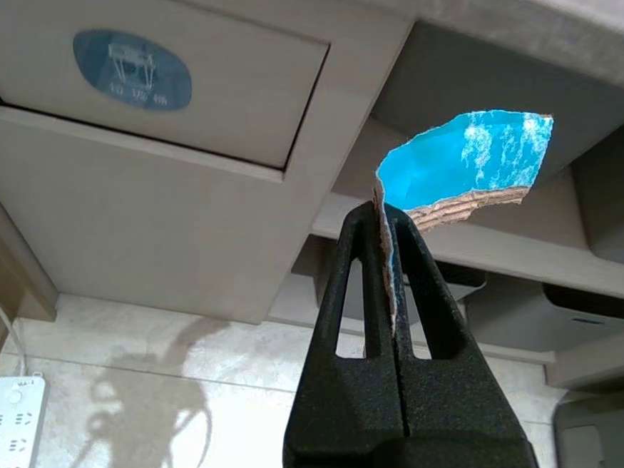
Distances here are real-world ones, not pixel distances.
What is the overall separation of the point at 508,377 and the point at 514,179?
110.1 centimetres

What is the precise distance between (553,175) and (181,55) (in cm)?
59.5

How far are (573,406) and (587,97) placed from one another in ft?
2.623

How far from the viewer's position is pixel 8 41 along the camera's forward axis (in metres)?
0.411

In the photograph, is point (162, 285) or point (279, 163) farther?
point (162, 285)

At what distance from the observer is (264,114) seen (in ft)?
1.471

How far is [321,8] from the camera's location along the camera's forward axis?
1.078ft

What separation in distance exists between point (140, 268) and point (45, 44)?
17.89 inches

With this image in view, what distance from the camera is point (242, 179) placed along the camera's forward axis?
0.531 meters

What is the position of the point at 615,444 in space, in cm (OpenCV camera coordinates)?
(62.5, 43.3, 90.2)

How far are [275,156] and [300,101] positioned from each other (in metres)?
0.096

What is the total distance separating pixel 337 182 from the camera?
2.189 ft

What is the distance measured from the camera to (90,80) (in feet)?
1.449

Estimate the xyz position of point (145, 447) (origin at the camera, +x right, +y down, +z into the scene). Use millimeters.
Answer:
(-307, 395, 864)

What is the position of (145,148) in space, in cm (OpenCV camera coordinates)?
(-17.8, -9.3, 50.8)

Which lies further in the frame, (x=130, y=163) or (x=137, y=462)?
(x=137, y=462)

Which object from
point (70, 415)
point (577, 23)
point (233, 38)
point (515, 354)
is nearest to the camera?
point (577, 23)

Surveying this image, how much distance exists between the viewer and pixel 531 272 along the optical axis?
0.690 metres

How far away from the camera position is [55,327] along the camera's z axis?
917mm

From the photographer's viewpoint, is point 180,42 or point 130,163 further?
point 130,163

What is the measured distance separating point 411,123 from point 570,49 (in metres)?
0.432

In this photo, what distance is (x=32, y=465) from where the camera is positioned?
31.66 inches

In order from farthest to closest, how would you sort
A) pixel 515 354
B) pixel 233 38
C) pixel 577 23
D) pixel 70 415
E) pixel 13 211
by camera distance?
pixel 515 354, pixel 70 415, pixel 13 211, pixel 233 38, pixel 577 23
